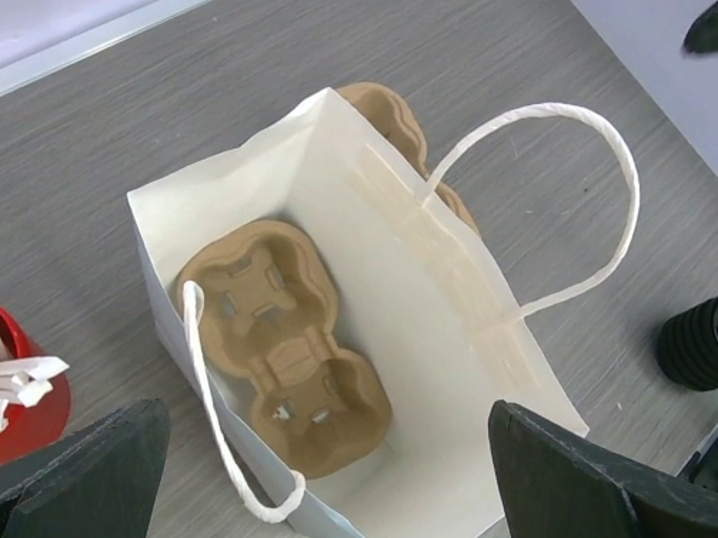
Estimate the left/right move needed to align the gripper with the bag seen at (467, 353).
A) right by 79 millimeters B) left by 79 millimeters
A)
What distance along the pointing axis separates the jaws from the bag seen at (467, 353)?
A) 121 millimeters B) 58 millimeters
A)
